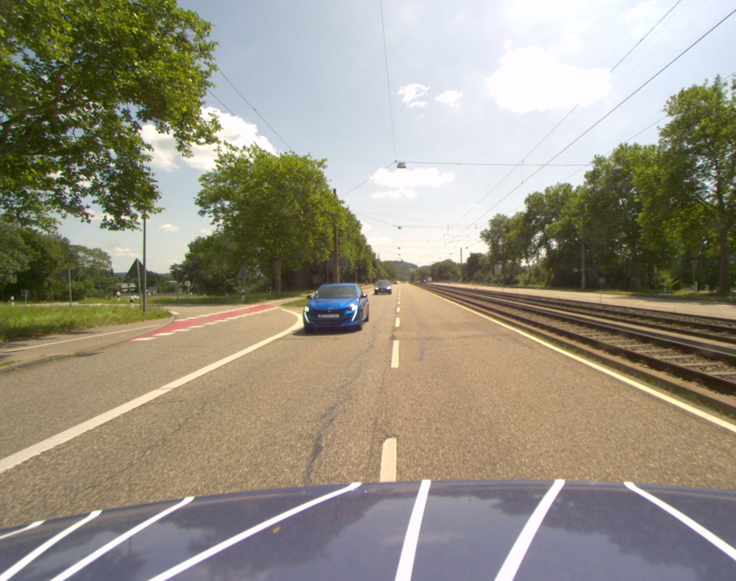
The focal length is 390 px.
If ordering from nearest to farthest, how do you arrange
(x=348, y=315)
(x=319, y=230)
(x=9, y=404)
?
(x=9, y=404) → (x=348, y=315) → (x=319, y=230)

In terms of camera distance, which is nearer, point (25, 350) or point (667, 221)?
point (25, 350)

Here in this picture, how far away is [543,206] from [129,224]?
6530 cm

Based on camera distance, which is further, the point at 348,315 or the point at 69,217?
the point at 69,217

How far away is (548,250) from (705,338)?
59258 millimetres

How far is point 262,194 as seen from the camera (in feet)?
113

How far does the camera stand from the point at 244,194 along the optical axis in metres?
40.3

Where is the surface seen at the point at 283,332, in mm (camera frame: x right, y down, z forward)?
(-2613, 1369, 13570)

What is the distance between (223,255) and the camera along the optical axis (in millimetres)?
36407

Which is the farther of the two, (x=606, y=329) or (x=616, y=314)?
(x=616, y=314)

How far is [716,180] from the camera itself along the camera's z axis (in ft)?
88.5

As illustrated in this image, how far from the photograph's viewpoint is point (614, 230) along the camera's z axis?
43.7 m

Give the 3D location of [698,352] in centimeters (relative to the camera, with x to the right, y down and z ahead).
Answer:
(722, 136, 762)

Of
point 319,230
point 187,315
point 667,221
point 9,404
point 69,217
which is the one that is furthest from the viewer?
point 319,230

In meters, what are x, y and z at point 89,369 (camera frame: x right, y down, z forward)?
(-5.64, 1.62, 9.23)

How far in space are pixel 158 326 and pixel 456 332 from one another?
12.3m

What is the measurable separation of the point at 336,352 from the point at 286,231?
2940cm

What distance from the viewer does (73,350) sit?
11.8m

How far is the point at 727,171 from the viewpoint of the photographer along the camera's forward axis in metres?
23.9

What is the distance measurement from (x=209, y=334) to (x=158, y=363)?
14.6 ft

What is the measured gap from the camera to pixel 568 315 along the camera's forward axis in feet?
54.2

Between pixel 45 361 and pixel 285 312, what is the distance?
1241 cm

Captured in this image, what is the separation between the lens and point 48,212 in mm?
18192
